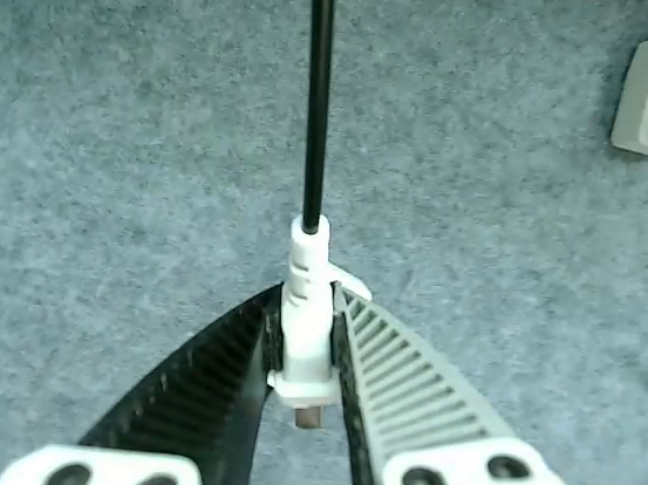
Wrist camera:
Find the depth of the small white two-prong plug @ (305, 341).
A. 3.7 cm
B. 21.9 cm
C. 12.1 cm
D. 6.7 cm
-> C
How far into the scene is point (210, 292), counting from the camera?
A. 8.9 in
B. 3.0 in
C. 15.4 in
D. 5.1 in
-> A
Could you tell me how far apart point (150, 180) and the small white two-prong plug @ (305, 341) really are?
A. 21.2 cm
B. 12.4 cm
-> B
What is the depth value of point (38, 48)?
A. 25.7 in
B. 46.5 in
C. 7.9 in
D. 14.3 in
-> C
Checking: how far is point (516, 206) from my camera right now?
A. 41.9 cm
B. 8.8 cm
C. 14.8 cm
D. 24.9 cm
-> D
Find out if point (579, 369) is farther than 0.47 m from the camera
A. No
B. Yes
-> A
